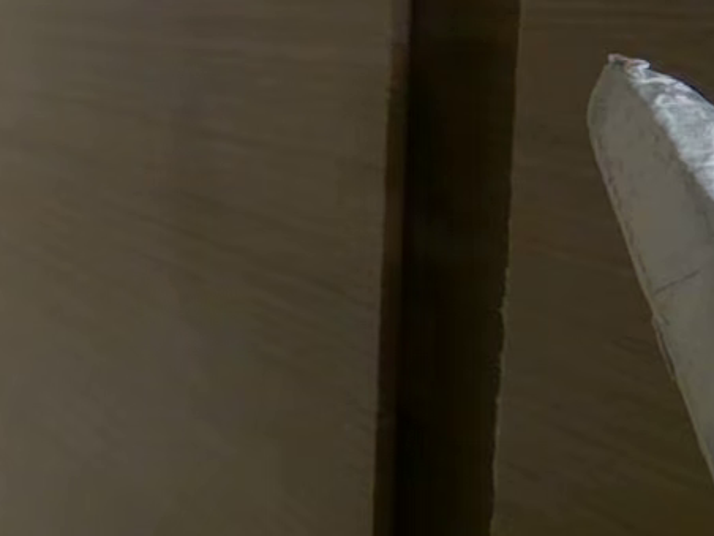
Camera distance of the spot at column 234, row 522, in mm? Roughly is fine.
Approx. 292 mm.
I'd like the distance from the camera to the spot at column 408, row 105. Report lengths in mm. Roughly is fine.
Approx. 221 mm.
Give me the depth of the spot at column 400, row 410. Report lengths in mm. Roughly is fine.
Approx. 240 mm.
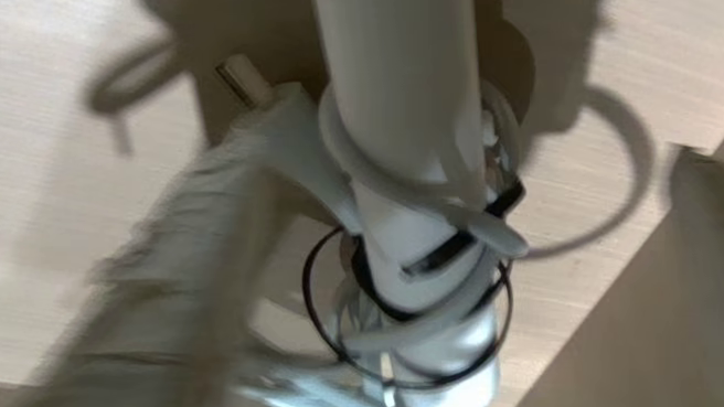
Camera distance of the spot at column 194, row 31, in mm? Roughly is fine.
Approx. 173 mm.
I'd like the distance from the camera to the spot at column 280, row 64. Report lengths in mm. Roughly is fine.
Approx. 181 mm.
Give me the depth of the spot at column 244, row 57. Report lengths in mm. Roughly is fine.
Approx. 176 mm.
